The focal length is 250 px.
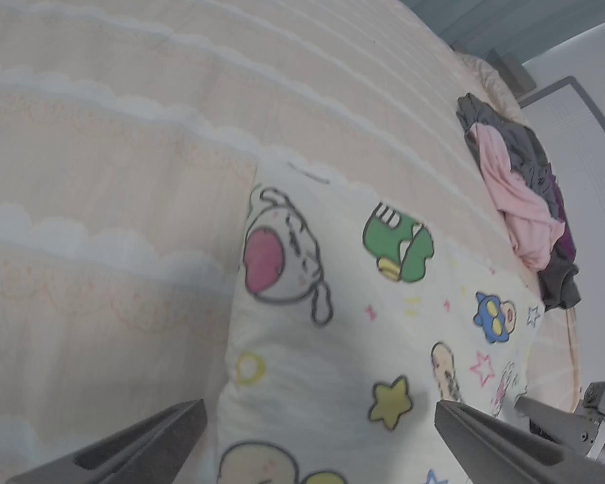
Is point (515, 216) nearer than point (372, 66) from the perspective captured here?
No

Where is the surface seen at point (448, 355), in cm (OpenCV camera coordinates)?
(8.3, 6.2, 11.9)

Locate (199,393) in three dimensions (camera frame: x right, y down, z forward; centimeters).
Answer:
(-4.0, 5.6, 8.1)

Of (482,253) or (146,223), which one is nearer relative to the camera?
(146,223)

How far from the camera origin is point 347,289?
0.097 metres

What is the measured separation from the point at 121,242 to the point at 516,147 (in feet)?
1.874

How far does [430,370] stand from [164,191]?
14.9cm

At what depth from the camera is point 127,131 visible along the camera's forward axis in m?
0.104

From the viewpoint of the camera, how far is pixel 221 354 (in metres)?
0.092

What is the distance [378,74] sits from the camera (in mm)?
266

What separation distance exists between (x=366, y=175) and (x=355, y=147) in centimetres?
2.4

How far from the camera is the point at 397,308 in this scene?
10.9 cm

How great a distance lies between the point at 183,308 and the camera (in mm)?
91

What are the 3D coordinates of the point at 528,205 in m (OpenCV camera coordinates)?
(0.374, -0.077, 0.330)

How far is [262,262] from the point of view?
0.089 meters

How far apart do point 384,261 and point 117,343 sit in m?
0.117

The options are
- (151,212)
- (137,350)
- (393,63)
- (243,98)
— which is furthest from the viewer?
(393,63)

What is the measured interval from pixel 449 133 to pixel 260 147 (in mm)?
316

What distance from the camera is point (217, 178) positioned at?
0.119m

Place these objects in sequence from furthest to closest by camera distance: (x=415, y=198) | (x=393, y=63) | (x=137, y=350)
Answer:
(x=393, y=63)
(x=415, y=198)
(x=137, y=350)

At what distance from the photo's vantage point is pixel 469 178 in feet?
1.003

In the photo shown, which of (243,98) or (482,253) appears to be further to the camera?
(482,253)

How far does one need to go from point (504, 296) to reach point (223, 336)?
0.700ft
